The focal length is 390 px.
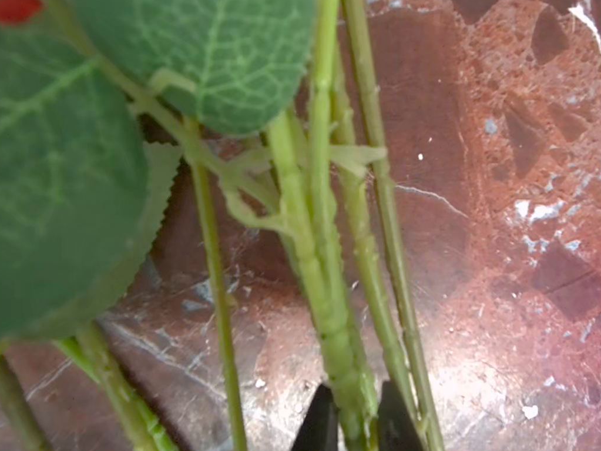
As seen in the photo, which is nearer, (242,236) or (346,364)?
(346,364)

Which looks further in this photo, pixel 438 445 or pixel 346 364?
pixel 438 445

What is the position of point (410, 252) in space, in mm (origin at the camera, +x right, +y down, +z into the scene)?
(39, 8, 134)

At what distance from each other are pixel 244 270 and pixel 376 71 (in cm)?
7.3

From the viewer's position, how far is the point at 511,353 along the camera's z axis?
0.14 m

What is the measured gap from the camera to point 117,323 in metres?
0.13

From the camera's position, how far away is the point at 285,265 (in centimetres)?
13.2

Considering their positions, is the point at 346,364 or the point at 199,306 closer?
the point at 346,364

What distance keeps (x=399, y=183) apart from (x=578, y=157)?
69 millimetres

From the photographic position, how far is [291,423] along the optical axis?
0.465 feet

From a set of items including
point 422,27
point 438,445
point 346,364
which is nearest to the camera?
point 346,364

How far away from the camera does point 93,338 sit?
0.13m

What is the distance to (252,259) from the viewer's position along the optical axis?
131 mm

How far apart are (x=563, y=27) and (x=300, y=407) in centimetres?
15.3

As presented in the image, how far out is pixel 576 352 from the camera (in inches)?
5.66

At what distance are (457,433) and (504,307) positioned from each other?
0.05m

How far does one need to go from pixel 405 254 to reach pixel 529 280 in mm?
49

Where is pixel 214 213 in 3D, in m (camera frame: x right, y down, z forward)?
(-0.025, -0.004, 0.128)

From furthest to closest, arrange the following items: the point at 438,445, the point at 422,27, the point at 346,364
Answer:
the point at 438,445 → the point at 422,27 → the point at 346,364

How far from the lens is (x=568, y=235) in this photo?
0.14 metres

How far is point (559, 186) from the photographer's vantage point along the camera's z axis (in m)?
0.13

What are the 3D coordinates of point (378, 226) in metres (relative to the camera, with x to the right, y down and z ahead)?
(0.027, 0.000, 0.131)

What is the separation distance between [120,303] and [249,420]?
5.4cm
